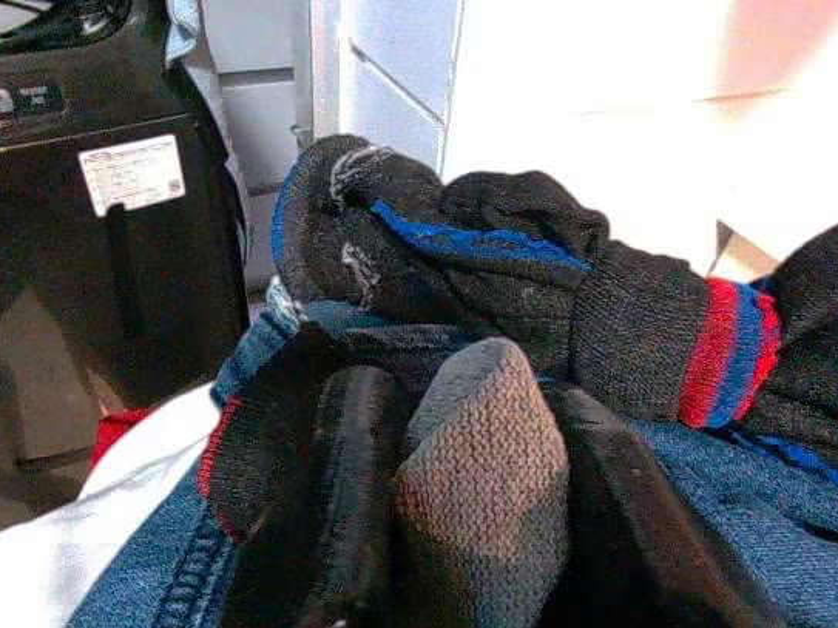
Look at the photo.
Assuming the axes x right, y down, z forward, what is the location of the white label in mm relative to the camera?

(-193, -137, 453)

